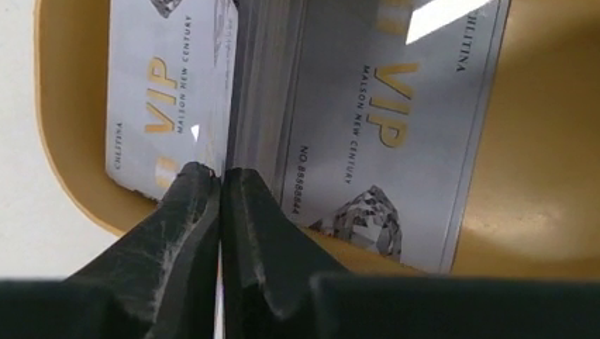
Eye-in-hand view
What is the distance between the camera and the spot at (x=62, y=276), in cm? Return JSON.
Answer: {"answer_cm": 29.5}
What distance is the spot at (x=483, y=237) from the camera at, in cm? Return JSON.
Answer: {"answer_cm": 19.1}
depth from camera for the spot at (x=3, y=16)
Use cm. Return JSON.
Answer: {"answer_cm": 26.3}
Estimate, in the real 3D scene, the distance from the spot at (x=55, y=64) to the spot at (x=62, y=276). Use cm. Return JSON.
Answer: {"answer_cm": 13.3}
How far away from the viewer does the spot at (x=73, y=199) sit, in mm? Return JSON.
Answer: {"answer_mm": 209}
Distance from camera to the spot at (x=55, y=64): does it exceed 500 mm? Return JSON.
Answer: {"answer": false}
